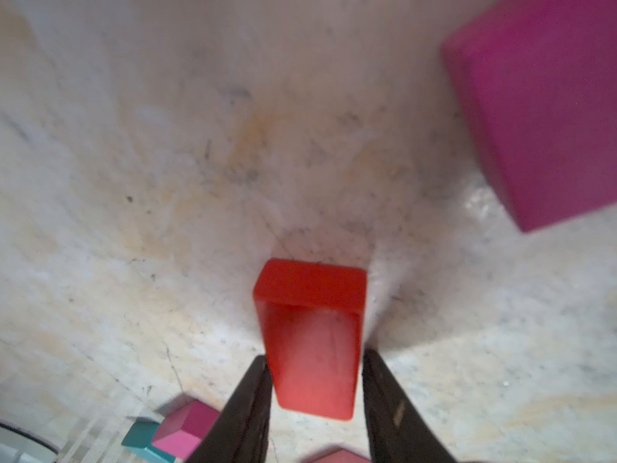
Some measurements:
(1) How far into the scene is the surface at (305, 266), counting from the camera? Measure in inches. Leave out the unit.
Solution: 3.1
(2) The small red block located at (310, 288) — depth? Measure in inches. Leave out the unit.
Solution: 2.9
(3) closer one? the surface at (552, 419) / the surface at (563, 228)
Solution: surface at (563, 228)
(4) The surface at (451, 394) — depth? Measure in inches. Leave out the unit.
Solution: 4.0
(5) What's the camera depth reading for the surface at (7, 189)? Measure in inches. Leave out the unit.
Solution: 3.5
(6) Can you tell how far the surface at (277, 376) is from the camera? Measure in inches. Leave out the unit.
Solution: 3.6
